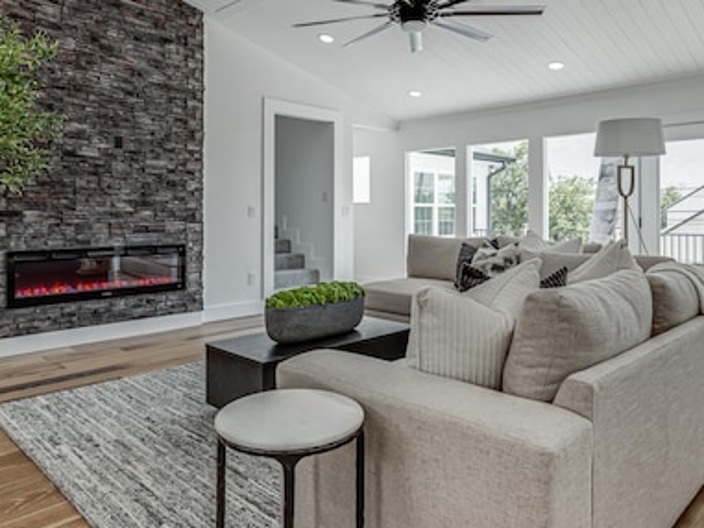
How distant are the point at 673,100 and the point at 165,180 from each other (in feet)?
16.0

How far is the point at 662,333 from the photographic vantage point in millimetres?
1985

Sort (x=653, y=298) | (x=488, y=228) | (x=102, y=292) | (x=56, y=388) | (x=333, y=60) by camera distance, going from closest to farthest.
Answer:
(x=653, y=298) → (x=56, y=388) → (x=102, y=292) → (x=333, y=60) → (x=488, y=228)

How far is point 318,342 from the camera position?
294cm

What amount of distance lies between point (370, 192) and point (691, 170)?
4178 mm

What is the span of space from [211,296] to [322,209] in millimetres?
2095

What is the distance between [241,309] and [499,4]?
148 inches

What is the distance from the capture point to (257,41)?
218 inches

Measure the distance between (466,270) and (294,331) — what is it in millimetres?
1647

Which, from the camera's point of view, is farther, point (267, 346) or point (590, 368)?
point (267, 346)

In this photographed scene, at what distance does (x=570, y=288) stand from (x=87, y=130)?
4173mm

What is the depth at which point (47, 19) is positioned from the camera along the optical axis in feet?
13.7

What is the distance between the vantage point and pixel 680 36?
4.20 m

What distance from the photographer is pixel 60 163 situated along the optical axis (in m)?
4.30

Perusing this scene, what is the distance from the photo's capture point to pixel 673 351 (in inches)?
72.1

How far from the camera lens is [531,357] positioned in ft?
4.87

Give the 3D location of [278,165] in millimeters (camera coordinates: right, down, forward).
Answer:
(-1076, -1456, 7797)

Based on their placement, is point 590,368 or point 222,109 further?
point 222,109

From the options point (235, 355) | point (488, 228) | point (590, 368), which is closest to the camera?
point (590, 368)

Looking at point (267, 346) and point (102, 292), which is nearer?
point (267, 346)

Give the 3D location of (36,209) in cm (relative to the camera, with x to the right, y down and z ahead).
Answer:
(-246, -44, 422)

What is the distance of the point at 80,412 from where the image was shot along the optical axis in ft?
9.85

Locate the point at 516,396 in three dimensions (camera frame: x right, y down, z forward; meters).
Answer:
(0.45, 0.35, 1.50)
